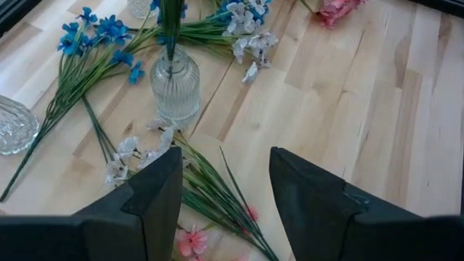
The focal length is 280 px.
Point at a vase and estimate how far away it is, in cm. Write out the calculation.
Position in the image: (174, 74)
Edges: (152, 87), (199, 86)
Size in the image = √((199 − 152)² + (87 − 86)²) = 47 px
True size ≈ 5.7 cm
Depth = focal length × true size ÷ size in the image = 280 × 5.7 ÷ 47 = 34.0 cm
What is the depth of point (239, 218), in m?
0.333
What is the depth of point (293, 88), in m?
0.433
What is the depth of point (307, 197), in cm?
7.6
